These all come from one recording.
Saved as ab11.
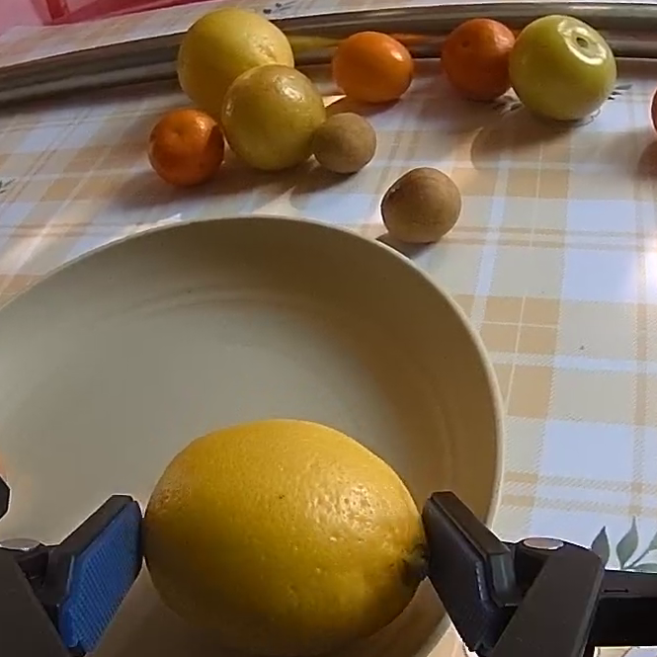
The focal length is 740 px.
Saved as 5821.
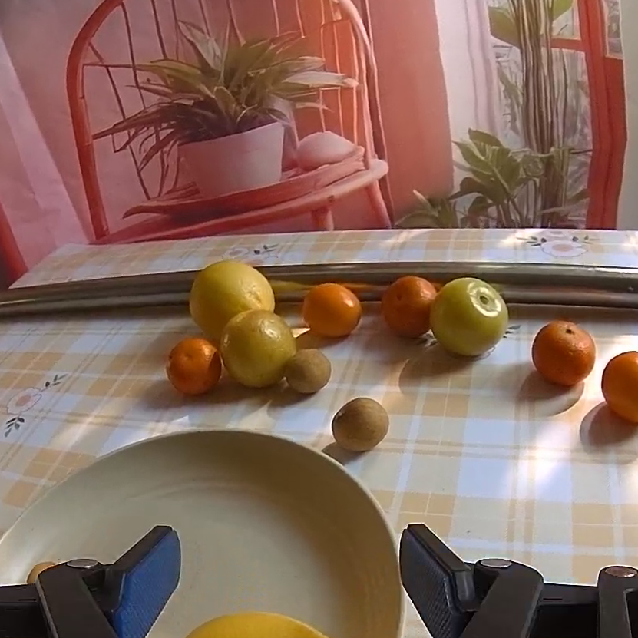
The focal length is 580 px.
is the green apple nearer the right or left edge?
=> right
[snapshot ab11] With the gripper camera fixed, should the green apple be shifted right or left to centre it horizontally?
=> left
